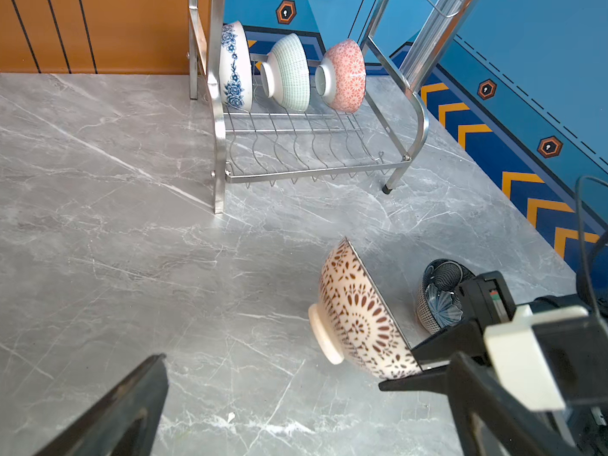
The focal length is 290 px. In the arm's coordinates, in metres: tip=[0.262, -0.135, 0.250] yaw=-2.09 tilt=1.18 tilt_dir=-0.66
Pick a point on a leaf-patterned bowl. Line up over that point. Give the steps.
Leaf-patterned bowl: pixel (356, 331)
Going straight down, the gripper lands at: (224, 428)
Error right in the image ≈ 0.064 m
Error up in the image ≈ 0.043 m
Image right, in the arm's axes = (cos(yaw), sin(yaw)) = (cos(-2.09), sin(-2.09)) = (-0.496, -0.868)
Image up, in the arm's axes = (-sin(yaw), cos(yaw)) = (0.868, -0.496)
Move = error right × image right + error up × image up = 0.064 × (-0.496, -0.868) + 0.043 × (0.868, -0.496) = (0.006, -0.077) m
Goal = tip + move = (0.262, -0.135) + (0.006, -0.077) = (0.268, -0.212) m
Distance to move = √(0.006² + (-0.077)²) = 0.077 m
Lined up already (within 0.02 m)? 0.077 ≥ 0.02, so no
